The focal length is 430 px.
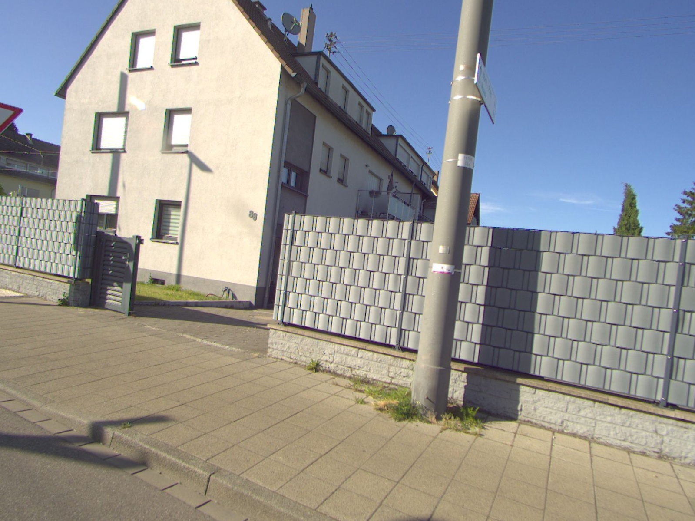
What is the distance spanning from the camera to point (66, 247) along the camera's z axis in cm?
813

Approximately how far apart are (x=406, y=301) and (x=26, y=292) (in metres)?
8.05

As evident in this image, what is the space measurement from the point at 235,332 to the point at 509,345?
4637 mm

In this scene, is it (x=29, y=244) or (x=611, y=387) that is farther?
(x=29, y=244)

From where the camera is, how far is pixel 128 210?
1489 cm

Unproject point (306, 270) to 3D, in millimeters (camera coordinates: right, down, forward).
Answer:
(-533, 132, 5629)

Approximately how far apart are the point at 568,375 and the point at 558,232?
53.1 inches

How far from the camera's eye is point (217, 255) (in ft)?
43.4

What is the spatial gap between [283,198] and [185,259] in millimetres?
3724

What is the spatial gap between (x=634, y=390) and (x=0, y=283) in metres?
11.3

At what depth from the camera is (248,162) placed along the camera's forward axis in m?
12.9

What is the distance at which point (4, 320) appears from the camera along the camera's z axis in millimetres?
6509

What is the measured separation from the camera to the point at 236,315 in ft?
32.5

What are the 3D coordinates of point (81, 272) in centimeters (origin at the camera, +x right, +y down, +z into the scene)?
(-497, 22, 795)

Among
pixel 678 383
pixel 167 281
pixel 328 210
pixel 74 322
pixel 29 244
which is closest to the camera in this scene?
pixel 678 383

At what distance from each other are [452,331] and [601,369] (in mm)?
1418

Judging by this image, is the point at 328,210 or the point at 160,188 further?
the point at 328,210

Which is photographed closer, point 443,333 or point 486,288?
point 443,333

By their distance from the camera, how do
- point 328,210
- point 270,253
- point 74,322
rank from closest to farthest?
point 74,322, point 270,253, point 328,210

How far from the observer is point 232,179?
13.1 meters

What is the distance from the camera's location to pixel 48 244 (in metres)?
8.43

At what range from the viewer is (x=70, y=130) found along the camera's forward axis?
1631 cm

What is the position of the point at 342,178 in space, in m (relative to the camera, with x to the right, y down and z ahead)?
(-0.18, -3.21, 17.60)
